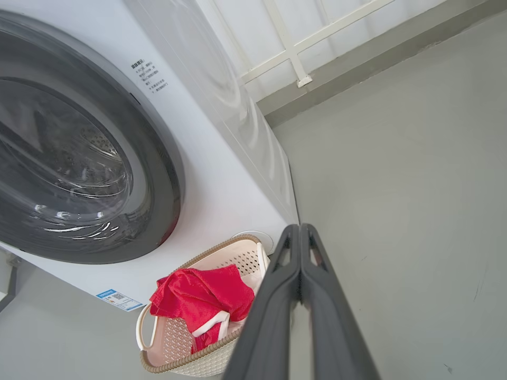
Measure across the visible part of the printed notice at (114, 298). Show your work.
Actual size ≈ 11.1 cm
Edge pixels: (102, 292), (135, 308)
Size in pixels = √((135 - 102)² + (308 - 292)²) = 37 px
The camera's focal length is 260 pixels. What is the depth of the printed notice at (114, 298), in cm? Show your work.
Distance from the camera = focal length · actual size / size in pixels = 260 · 11.1 / 37 = 78.0 cm
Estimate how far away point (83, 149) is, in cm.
49.7
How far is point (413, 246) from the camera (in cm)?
57.4
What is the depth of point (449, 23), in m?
1.12
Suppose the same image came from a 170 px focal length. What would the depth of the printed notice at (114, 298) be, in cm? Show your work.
Distance from the camera = focal length · actual size / size in pixels = 170 · 11.1 / 37 = 51.0 cm
